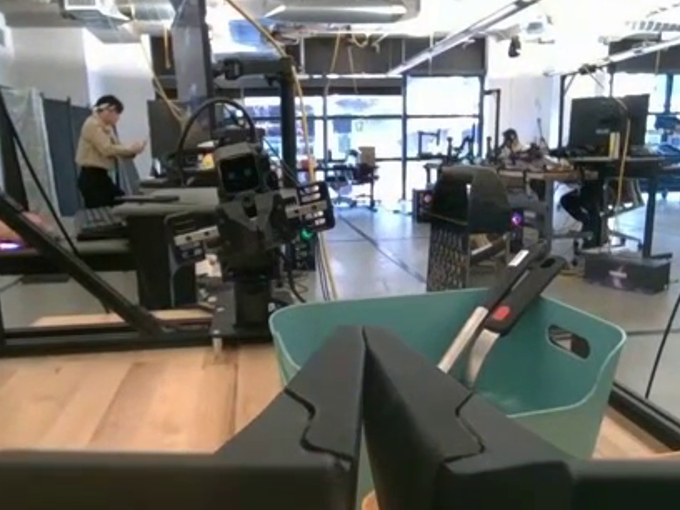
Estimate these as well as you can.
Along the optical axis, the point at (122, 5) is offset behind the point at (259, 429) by 4.7 m.
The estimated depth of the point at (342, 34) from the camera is 5.2 m.
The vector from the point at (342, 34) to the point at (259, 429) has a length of 5.6 m.
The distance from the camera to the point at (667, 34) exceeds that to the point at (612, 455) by 4.7 m.
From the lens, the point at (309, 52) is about 5.3 m away.
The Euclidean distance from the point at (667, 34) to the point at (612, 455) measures 6.0 m.
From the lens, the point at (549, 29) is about 5.2 m away.
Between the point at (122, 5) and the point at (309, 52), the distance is 1.7 m.
